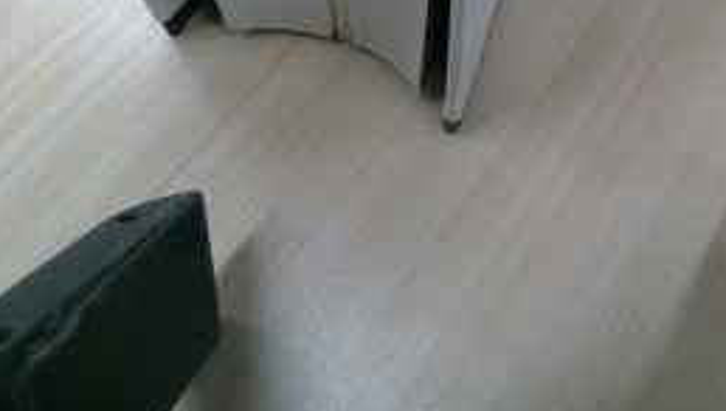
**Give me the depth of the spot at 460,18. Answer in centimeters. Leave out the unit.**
9.2

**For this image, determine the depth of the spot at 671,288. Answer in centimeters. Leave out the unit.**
9.6

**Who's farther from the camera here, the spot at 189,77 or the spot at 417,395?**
spot at 189,77

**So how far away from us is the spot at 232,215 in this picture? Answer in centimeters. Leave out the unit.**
11.2

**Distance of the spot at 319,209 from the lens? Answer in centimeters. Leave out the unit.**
11.0

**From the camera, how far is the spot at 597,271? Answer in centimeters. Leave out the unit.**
9.9

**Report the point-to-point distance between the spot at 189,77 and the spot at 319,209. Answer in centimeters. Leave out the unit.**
4.0

